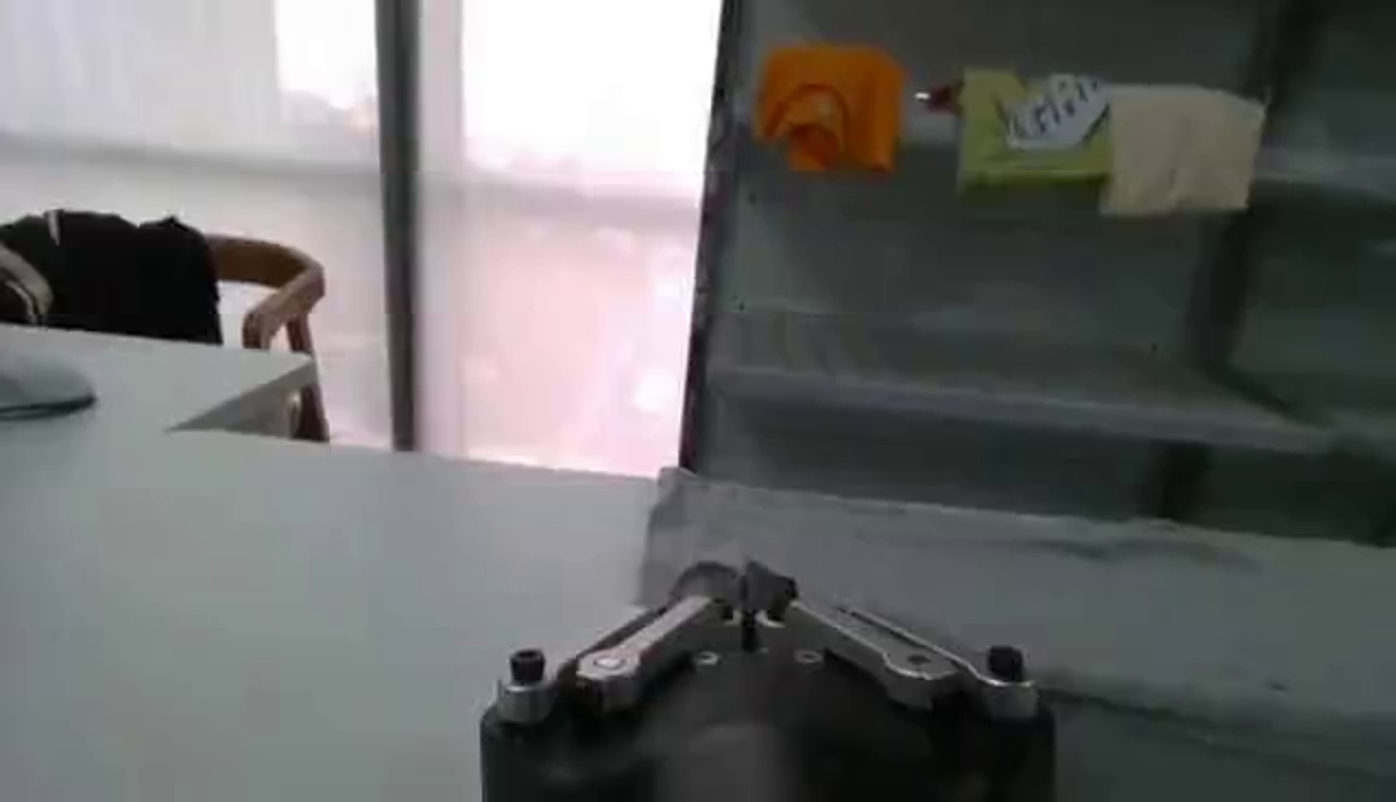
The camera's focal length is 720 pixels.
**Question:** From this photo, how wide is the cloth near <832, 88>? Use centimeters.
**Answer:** 17.8

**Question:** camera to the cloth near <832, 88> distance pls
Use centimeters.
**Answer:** 89.0

